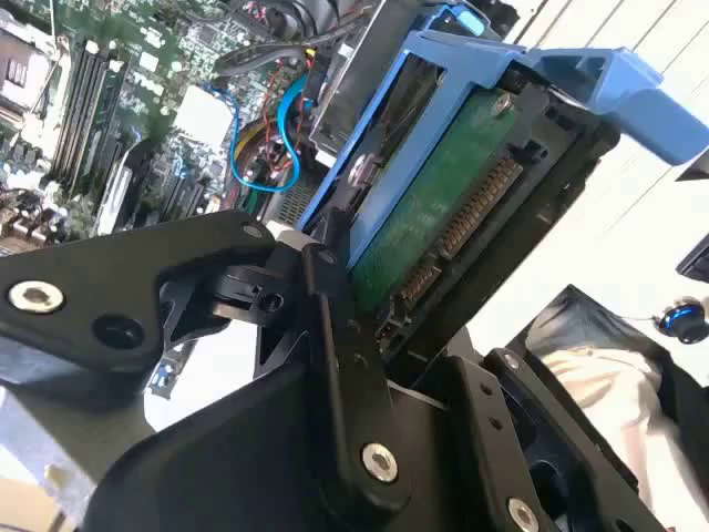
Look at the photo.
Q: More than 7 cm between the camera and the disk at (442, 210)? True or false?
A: True
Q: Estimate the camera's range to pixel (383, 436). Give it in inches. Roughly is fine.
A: About 3 in
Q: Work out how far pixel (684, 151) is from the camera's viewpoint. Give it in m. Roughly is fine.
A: About 0.08 m
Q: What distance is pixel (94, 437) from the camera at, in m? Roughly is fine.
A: About 0.06 m
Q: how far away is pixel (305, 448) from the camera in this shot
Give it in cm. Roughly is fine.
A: About 7 cm
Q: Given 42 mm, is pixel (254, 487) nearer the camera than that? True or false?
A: False
